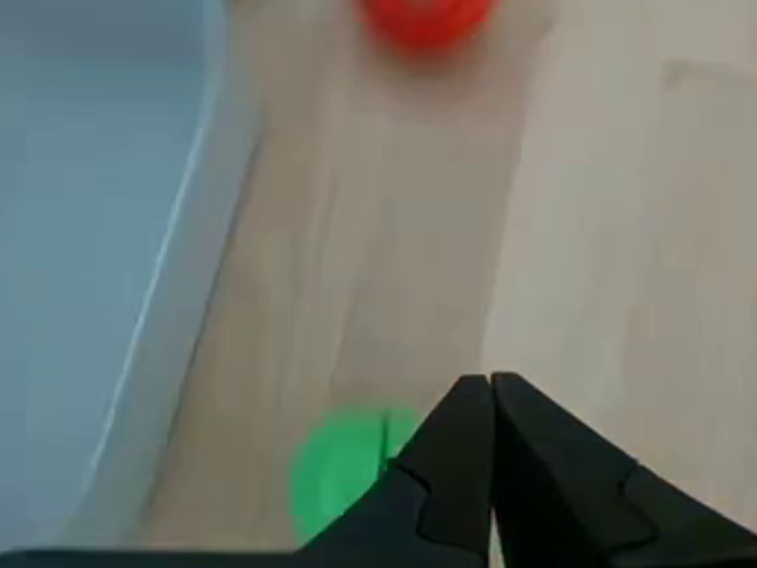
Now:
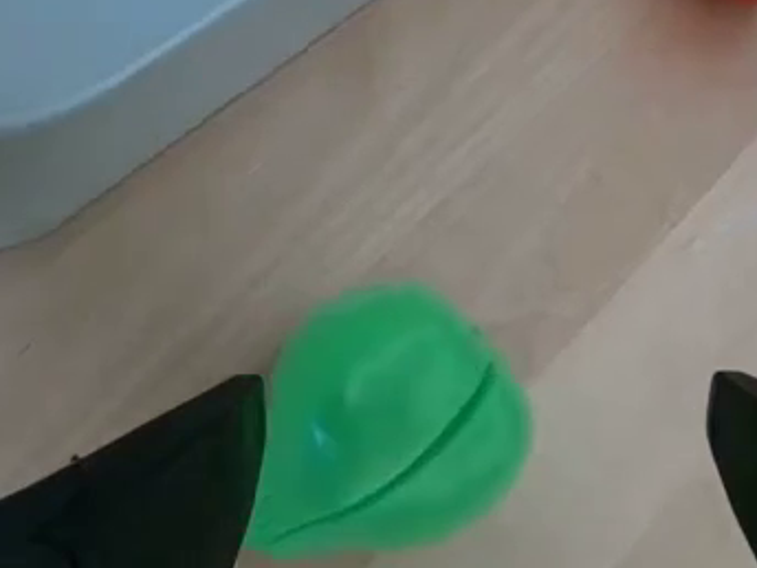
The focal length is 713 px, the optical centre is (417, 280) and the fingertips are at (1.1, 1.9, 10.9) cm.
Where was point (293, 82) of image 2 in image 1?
[218, 322]
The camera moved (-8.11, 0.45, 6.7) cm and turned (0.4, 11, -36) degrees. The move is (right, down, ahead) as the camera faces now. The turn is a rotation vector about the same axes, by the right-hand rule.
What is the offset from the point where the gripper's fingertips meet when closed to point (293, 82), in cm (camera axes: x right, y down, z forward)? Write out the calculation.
Same point in image 1: (218, 322)
Lens distortion: small
Without the rotation = (218, 322) rotated by (-0.4, -11, 36) degrees = (82, 152)
Parallax in x = 82 - 293 = -211 px
Pixels from centre = 82 - 417 = -335 px
Depth = (focal length × move right - pixels from centre × move ahead) / parallax = (713 × (-8.11) - (-335) × 6.7) / (-211) = (-5782.43 - (-2244.5)) / (-211) = -3537.93 / (-211) = 16.8 cm
Right of the camera = (x - centre x) × depth / focal length = (293 - 417) × 16.8 / 713 = -2.9 cm
Down from the camera = (y - centre y) × depth / focal length = (82 - 280) × 16.8 / 713 = -4.7 cm
From the fingertips = (right, down, depth) - fingertips = (-2.9, -4.7, 16.8) - (1.1, 1.9, 10.9) = (-4.0, -6.6, 5.9) cm
Between the fingers? no
